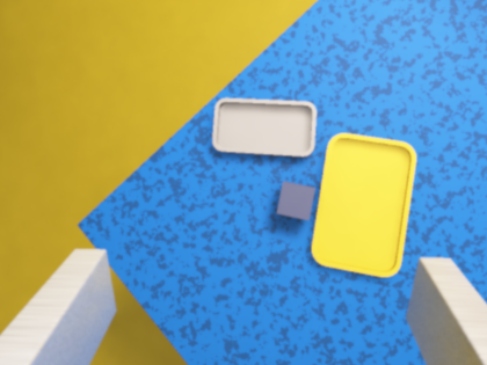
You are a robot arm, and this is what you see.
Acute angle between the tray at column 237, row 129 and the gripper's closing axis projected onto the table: 3 deg
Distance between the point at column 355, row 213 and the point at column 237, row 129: 19.0 cm
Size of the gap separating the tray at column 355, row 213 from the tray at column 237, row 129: 1.7 cm
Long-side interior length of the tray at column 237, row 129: 12.4 cm
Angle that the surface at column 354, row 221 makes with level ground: 0 deg
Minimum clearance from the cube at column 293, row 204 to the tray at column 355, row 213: 0.8 cm
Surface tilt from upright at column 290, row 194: 90 deg
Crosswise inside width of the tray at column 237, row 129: 6.1 cm
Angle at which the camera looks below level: 80 deg
